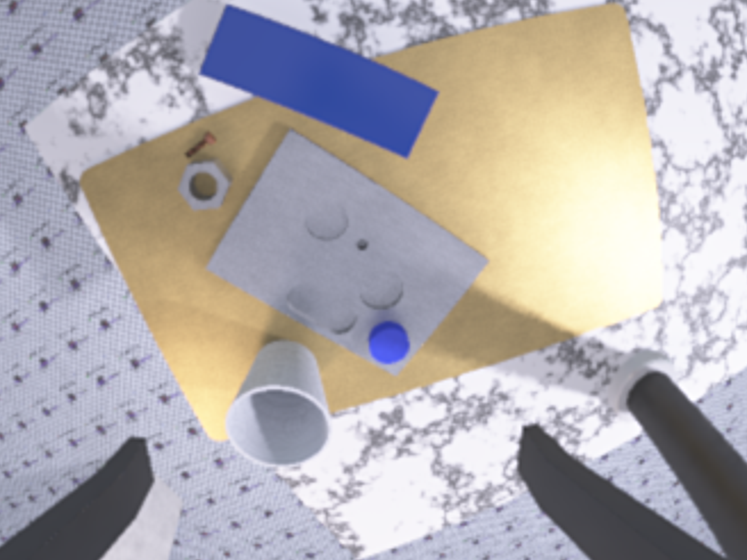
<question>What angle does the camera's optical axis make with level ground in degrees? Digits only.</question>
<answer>66</answer>
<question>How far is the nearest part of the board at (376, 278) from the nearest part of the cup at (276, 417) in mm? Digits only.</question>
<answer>24</answer>
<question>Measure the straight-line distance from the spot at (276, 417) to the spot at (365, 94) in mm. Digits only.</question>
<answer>302</answer>
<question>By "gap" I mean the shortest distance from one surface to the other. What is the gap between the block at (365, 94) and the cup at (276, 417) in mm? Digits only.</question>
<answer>196</answer>
